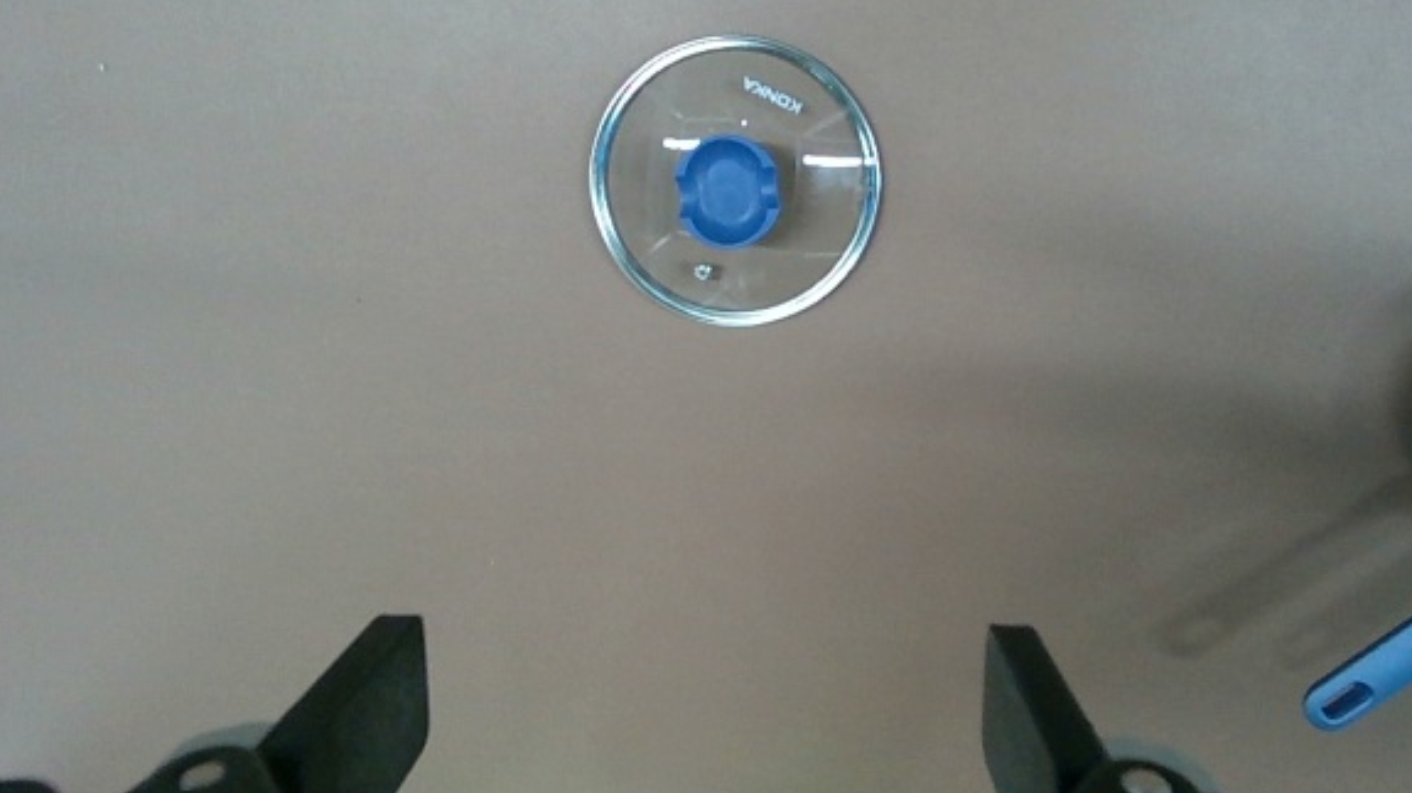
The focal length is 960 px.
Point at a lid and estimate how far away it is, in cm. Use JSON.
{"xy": [735, 160], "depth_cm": 51.1}
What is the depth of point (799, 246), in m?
0.58
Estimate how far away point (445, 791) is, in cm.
68.9
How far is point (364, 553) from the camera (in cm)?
64.6
